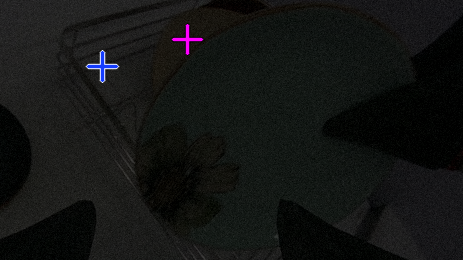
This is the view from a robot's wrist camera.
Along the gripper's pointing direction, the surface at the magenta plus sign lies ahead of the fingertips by 368 mm.
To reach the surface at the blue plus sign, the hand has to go left.
